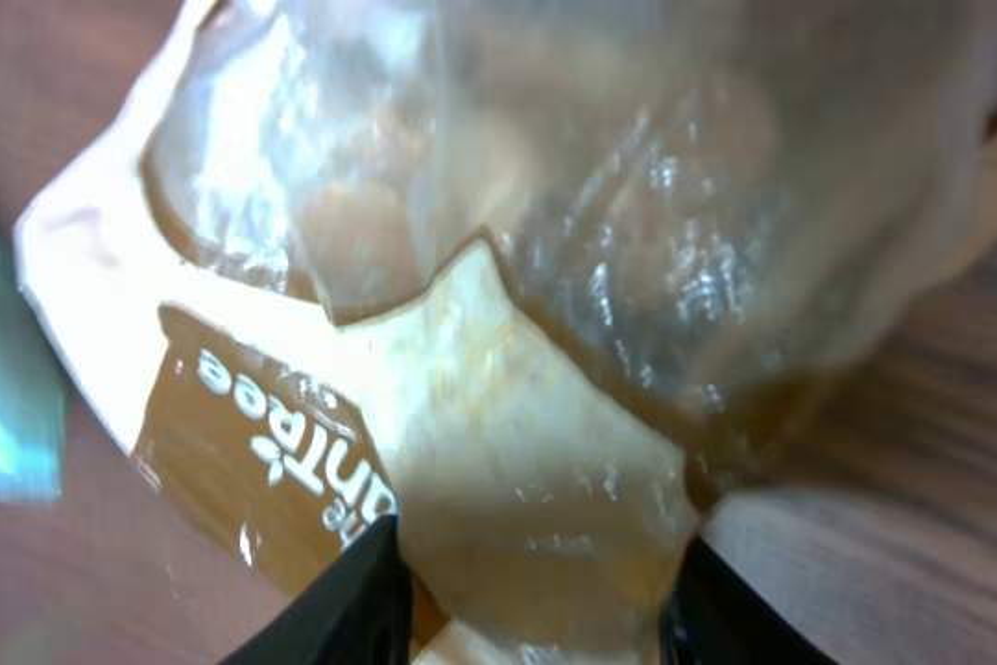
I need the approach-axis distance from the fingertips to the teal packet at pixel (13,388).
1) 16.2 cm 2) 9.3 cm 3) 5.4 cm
3
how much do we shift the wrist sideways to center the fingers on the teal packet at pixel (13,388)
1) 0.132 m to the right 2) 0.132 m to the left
2
